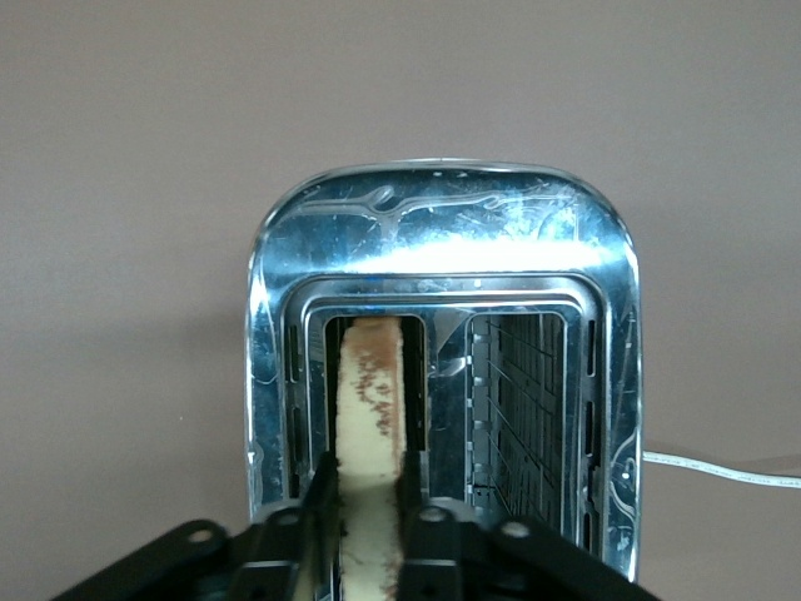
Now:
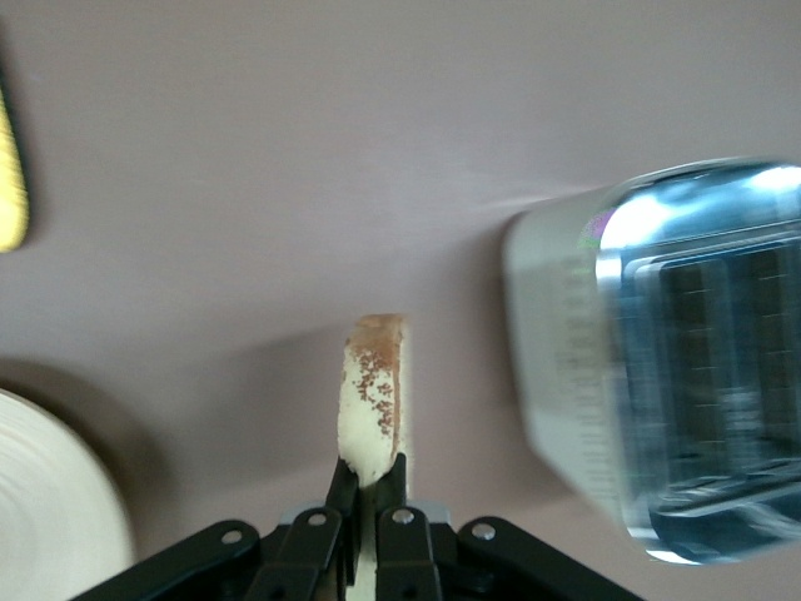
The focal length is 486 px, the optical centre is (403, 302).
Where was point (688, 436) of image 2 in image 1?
hidden
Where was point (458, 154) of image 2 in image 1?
[275, 133]
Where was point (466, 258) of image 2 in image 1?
hidden
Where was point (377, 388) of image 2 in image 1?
moved
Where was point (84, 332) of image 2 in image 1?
out of view
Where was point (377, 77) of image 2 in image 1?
[184, 24]
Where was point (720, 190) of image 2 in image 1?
[447, 205]
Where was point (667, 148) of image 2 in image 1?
[561, 162]
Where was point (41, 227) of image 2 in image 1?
out of view
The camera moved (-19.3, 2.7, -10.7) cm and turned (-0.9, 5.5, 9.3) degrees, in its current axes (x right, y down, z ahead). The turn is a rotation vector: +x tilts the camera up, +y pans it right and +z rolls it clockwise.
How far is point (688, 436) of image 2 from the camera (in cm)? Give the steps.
In image 1: hidden, so can't triangulate
Estimated depth ≈ 29.8 cm
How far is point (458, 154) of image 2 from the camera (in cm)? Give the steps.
In image 1: (275, 133)
Lens distortion: small
Corrected for the turn = (275, 133) rotated by (0.9, -5.5, -9.3) degrees = (195, 146)
Disparity in x = 195 − 458 = -263 px
Pixels from centre = 195 − 403 = -208 px
Depth = (focal length × move right − pixels from centre × move ahead) / disparity = (486 × (-19.3) − (-208) × (-10.7)) / (-263) = (-9379.8 − 2225.6) / (-263) = -11605.4 / (-263) = 44.1 cm
